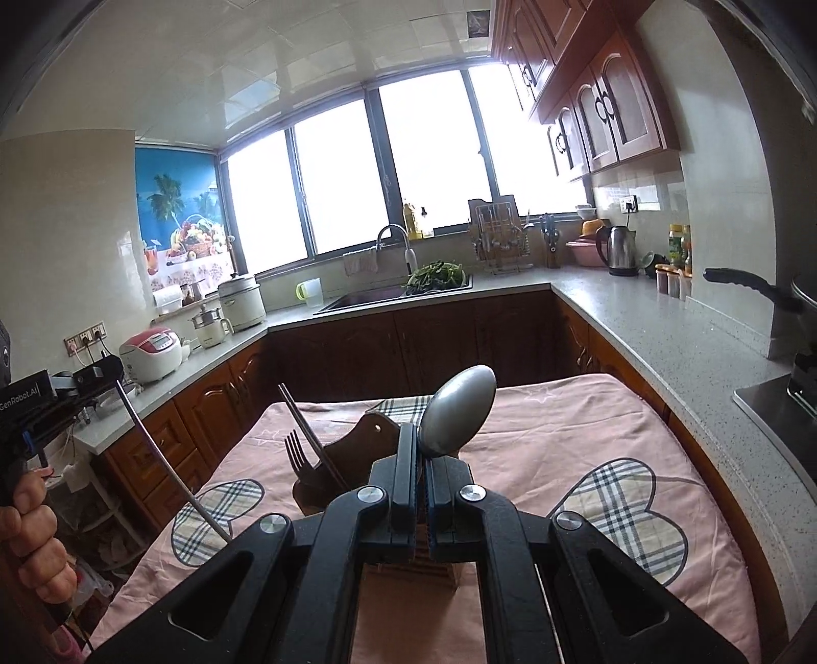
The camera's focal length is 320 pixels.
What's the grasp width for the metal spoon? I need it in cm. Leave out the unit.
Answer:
2
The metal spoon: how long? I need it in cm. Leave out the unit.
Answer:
4
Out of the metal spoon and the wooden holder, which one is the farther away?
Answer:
wooden holder
